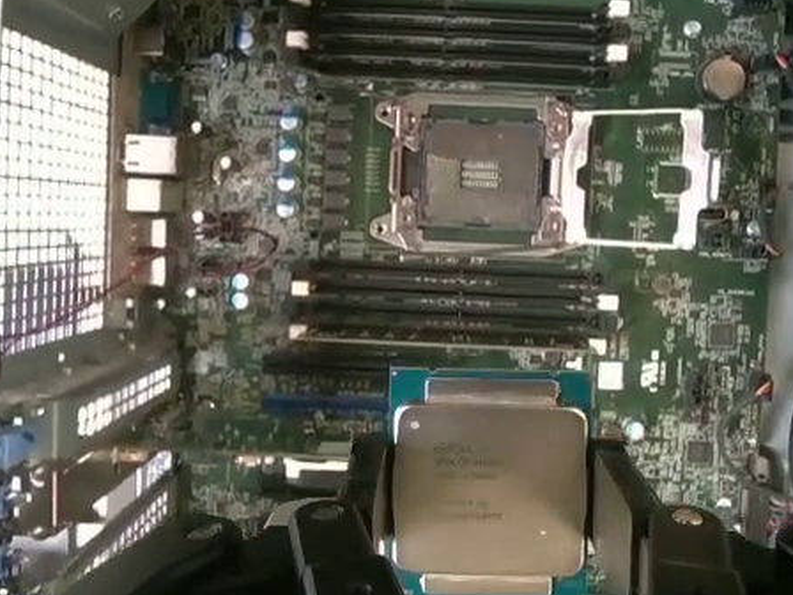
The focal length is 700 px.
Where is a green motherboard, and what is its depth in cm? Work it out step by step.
Pixel: (443, 176)
Endpoints: (183, 255), (772, 255)
Apparent size = 772 - 183 = 589 px
True size ≈ 28.0 cm
Depth = focal length × true size / apparent size = 700 × 28.0 / 589 = 33.3 cm
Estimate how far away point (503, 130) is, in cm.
33.5
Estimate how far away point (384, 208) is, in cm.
33.9
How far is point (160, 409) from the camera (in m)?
0.318
